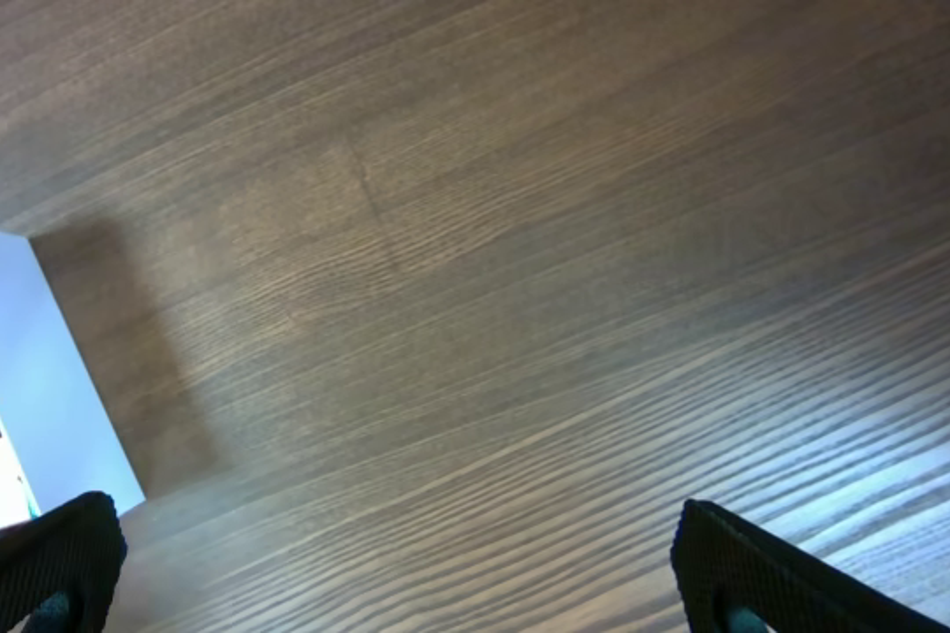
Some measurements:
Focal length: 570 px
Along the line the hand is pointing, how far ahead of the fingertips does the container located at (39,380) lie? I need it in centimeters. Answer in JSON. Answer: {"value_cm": 20}
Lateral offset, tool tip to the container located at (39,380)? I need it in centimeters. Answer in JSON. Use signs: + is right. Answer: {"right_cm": -20}
